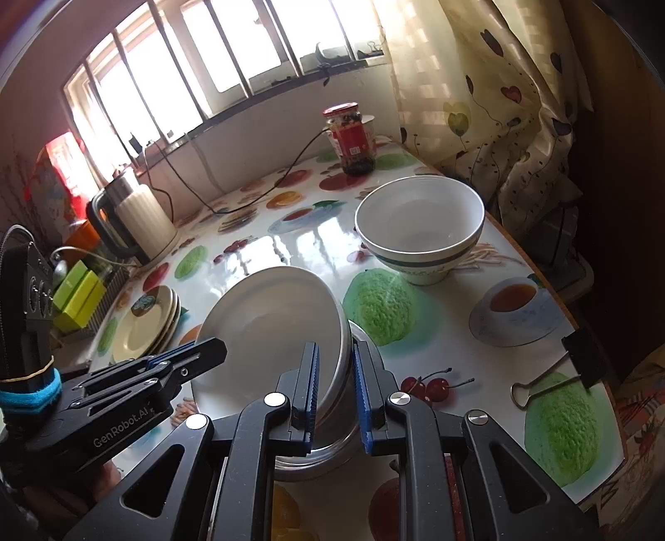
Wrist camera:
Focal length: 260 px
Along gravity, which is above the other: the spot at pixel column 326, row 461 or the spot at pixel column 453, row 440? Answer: spot at pixel column 453, row 440
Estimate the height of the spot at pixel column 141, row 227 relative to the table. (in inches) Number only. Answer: 3.8
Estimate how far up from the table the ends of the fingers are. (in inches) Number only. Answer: 3.0
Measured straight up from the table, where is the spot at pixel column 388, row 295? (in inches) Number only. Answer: 0.0
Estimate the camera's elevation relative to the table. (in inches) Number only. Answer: 7.4
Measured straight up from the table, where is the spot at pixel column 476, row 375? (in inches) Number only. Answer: 0.0
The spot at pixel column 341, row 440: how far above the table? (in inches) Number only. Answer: 1.7
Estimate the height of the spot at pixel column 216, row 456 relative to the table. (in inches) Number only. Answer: 4.9
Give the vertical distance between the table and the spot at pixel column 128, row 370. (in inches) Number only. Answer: 4.2
